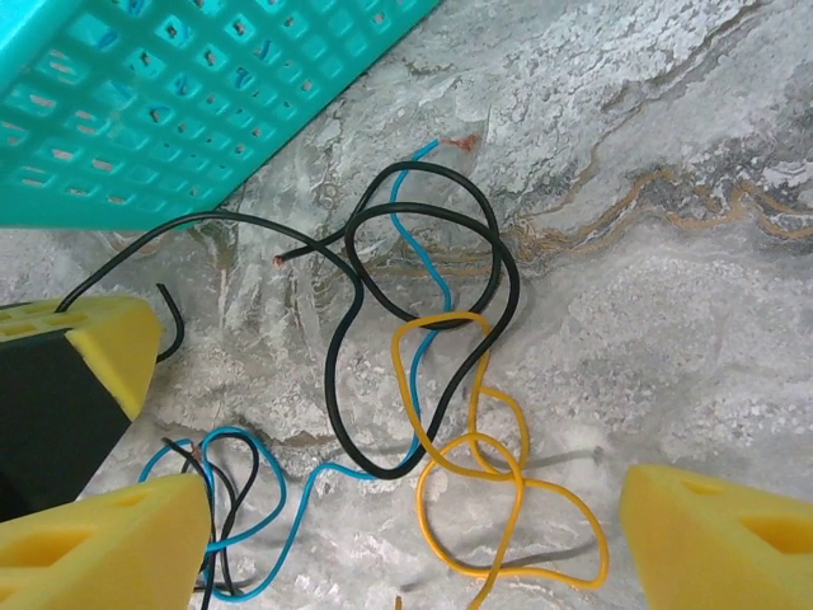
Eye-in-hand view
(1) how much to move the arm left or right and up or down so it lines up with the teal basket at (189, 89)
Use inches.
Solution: left 2.3, up 2.7
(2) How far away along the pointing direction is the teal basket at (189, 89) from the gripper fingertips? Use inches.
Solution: 2.9
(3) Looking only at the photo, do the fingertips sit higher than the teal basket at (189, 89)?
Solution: no
